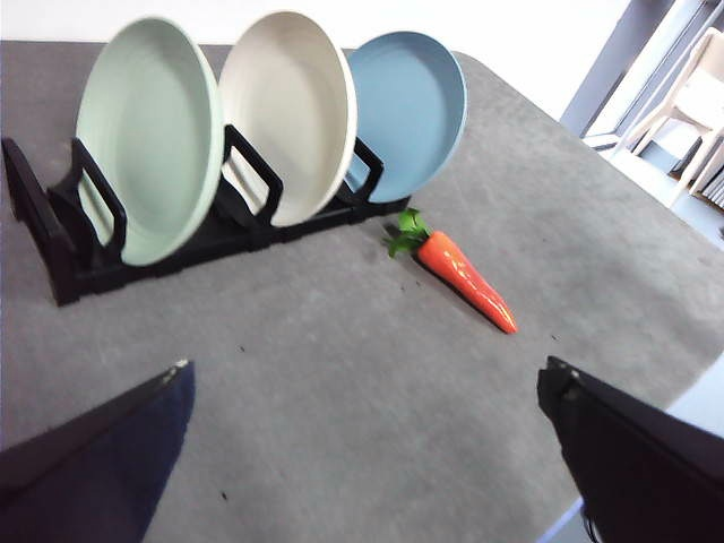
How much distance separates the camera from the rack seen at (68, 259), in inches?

15.6 in

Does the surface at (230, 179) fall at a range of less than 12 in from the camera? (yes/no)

No

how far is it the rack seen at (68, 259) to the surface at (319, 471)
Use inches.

9.9 in

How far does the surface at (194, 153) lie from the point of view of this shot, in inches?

16.6 in

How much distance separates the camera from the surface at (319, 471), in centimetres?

38.9 cm

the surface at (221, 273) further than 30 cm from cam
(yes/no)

Yes

